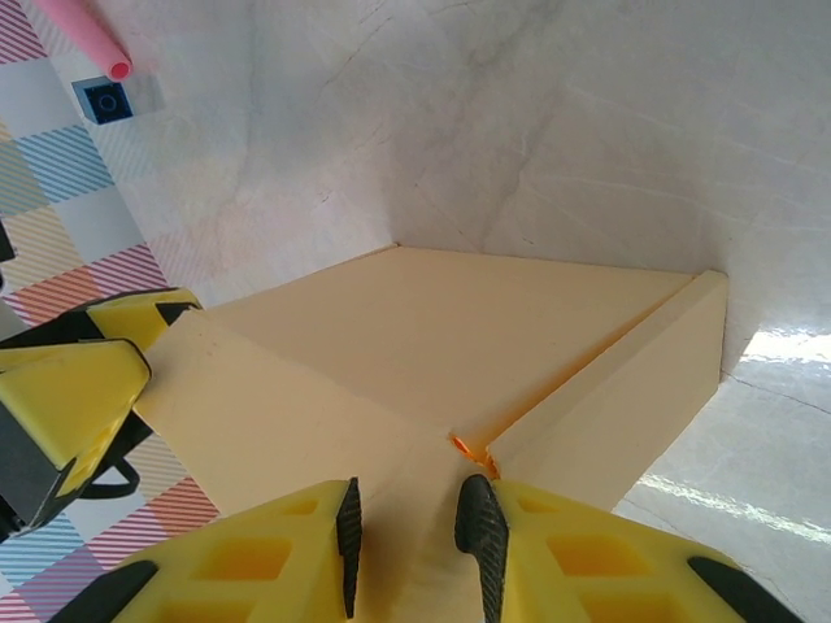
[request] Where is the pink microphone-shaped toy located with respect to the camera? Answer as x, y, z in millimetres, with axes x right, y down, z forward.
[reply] (-251, -218, 403)
